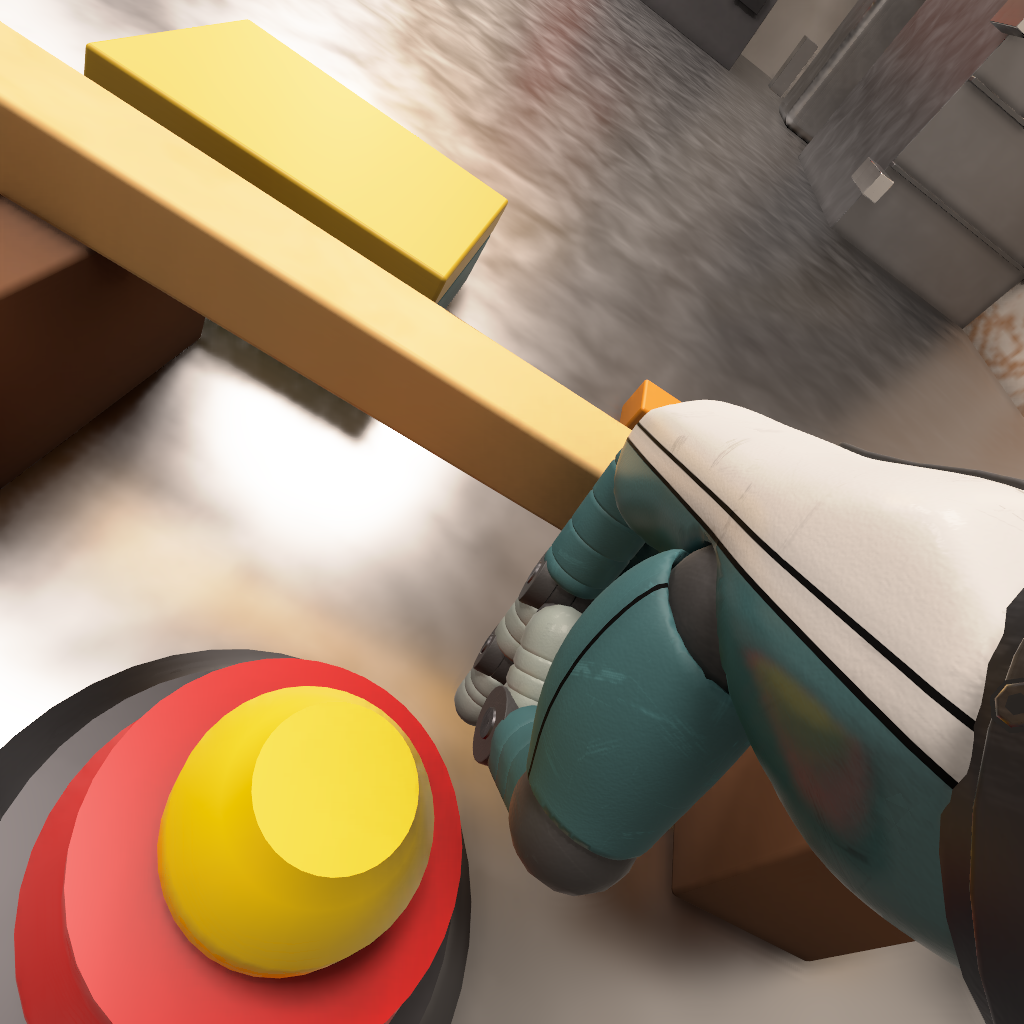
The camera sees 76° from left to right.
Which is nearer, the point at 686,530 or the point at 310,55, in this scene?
the point at 686,530

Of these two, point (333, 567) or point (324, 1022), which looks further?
point (333, 567)

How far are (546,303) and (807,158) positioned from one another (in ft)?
5.12

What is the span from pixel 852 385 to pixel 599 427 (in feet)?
1.99

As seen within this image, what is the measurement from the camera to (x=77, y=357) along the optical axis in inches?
7.35

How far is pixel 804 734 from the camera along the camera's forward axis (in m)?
0.07

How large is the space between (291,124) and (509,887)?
31.5 cm

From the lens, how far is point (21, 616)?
17.2cm

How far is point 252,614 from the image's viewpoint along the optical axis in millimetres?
204

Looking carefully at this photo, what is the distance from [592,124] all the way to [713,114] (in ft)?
2.53

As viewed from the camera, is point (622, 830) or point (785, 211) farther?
point (785, 211)

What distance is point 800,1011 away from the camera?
21.6 cm

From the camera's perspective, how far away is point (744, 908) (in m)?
0.21

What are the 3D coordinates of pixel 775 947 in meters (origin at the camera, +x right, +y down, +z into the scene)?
(0.091, 0.150, 0.226)

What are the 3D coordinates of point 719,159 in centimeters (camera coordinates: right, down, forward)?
(34.9, -59.3, 110.4)

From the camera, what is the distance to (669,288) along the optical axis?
58.3 centimetres

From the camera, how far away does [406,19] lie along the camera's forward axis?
0.68 meters

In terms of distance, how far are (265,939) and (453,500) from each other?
198 millimetres

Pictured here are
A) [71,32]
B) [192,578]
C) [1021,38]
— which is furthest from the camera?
[1021,38]

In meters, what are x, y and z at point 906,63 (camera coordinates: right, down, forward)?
(0.820, -0.932, 1.363)

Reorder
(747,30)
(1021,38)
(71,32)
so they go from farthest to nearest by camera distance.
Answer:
(747,30) > (1021,38) > (71,32)

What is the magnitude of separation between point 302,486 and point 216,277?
3.76 inches

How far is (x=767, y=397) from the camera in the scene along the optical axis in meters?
0.54
